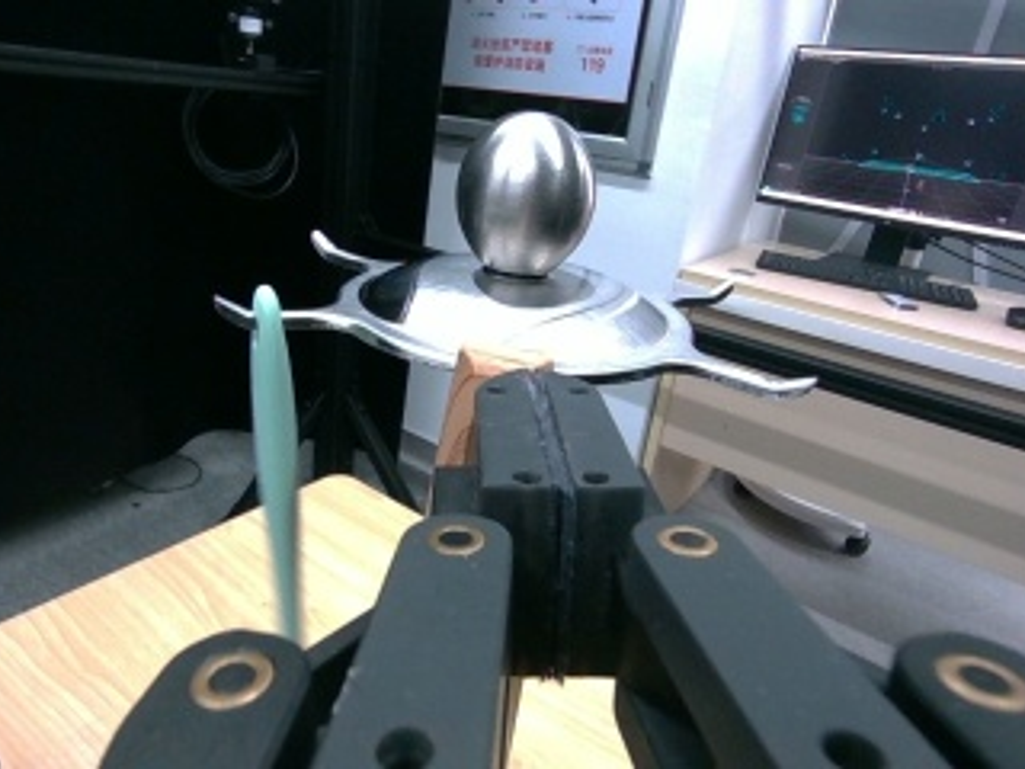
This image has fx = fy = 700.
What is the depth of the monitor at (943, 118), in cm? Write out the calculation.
True size ≈ 35.0 cm
Endpoints: (938, 231), (947, 55)
Apparent size = √((947 - 938)² + (231 - 55)²) = 176 px
Depth = focal length × true size / apparent size = 700 × 35.0 / 176 = 139.2 cm
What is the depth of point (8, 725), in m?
0.477
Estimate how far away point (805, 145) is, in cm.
159.3
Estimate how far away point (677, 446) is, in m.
1.586
